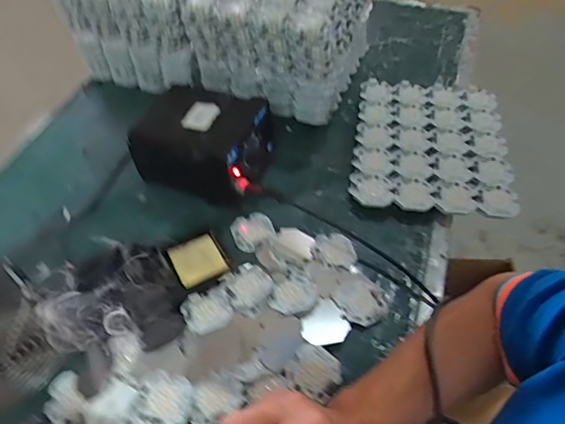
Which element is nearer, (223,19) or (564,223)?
(223,19)

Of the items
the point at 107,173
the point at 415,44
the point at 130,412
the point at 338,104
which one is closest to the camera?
the point at 130,412

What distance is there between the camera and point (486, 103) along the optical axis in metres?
0.645

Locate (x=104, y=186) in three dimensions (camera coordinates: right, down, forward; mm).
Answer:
(-231, -33, 590)

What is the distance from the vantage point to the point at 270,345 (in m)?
0.433

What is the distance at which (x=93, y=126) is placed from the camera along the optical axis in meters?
0.648

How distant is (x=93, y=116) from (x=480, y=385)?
1.949 feet

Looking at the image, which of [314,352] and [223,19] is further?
[223,19]

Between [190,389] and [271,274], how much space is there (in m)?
0.138

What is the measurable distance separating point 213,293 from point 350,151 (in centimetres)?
27.0

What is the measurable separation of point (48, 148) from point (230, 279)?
0.342m

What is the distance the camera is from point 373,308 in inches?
18.53

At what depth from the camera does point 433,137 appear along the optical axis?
0.603 m

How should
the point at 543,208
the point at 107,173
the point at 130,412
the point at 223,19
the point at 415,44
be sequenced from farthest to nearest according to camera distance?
the point at 543,208 > the point at 415,44 > the point at 107,173 > the point at 223,19 > the point at 130,412

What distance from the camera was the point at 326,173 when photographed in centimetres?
58.8

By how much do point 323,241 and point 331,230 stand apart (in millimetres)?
17

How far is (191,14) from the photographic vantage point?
1.838ft

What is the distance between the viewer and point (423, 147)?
0.590 metres

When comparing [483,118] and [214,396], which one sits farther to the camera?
[483,118]

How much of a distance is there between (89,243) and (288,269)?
246 millimetres

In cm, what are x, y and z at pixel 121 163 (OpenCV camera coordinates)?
(-21.5, -6.5, 60.6)

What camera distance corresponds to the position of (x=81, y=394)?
413 millimetres

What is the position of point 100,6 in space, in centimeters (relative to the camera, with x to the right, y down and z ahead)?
(-24.2, -27.5, 60.5)
